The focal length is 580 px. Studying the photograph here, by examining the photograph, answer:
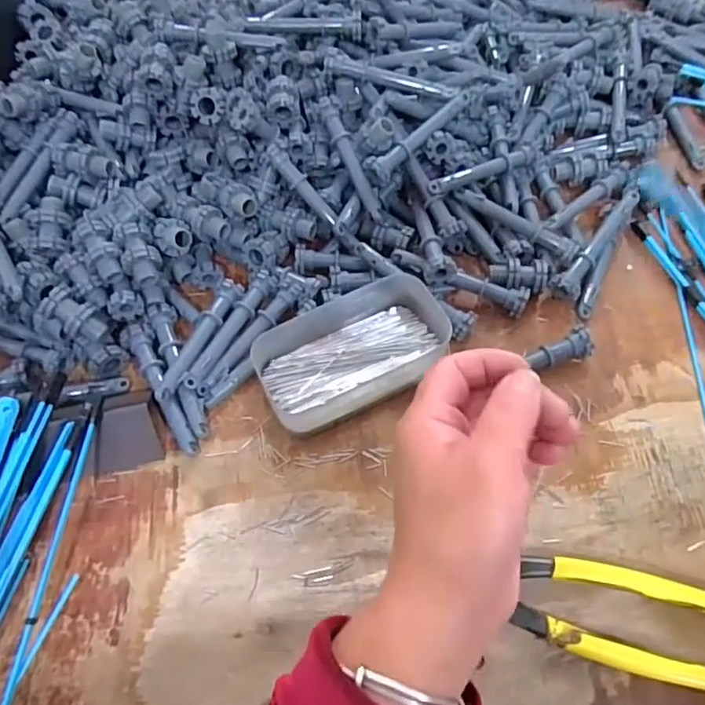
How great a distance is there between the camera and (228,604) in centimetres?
31.0

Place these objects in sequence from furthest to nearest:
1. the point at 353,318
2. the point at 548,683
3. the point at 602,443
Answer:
the point at 353,318, the point at 602,443, the point at 548,683

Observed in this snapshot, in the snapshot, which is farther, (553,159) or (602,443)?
(553,159)

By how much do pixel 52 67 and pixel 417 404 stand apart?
1.275 feet

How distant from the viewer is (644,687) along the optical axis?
287 millimetres

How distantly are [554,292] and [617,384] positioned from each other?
7.6cm

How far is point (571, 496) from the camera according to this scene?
0.337m

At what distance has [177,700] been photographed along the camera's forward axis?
288 millimetres

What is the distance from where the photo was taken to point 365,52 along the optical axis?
478 mm

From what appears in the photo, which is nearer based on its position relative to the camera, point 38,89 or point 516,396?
point 516,396

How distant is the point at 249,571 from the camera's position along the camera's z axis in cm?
31.8

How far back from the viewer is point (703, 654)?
29.6 centimetres

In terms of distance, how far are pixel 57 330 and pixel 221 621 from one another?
204 millimetres

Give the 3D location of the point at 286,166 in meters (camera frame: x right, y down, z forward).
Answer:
(-0.046, -0.130, 0.404)

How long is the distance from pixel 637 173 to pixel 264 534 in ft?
1.241

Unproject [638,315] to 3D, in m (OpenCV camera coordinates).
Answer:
(0.197, -0.025, 0.400)

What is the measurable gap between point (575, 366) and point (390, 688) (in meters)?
0.239

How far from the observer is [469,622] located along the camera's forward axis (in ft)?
0.726

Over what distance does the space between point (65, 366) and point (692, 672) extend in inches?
15.40

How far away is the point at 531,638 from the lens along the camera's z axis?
0.982 ft

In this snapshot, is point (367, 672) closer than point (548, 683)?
Yes

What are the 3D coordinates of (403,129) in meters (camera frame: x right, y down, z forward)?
(0.038, -0.166, 0.434)

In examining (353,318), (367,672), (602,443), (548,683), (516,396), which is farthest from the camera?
(353,318)
